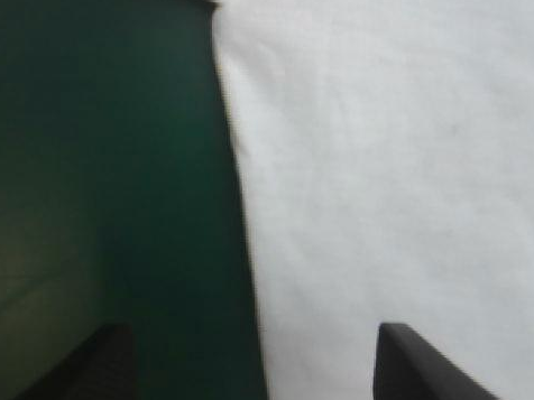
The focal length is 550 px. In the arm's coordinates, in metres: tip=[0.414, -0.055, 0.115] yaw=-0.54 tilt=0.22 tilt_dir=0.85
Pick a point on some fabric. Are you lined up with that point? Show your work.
Fabric: at (423, 121)
Where the gripper would land: (254, 312)
Error right in the image ≈ 0.047 m
Error up in the image ≈ 0.050 m
Image right, in the arm's axes = (cos(yaw), sin(yaw)) = (cos(-0.54), sin(-0.54)) = (0.858, -0.514)
Image up, in the arm's axes = (-sin(yaw), cos(yaw)) = (0.514, 0.858)
Move = error right * image right + error up * image up = 0.047 * (0.858, -0.514) + 0.050 * (0.514, 0.858) = (0.066, 0.019) m
Target = tip + move = (0.414, -0.055) + (0.066, 0.019) = (0.480, -0.036) m
Length of the move = sqrt(0.066^2 + 0.019^2) = 0.069 m
Lined up (within 0.02 m)? 0.069 >= 0.02, so no
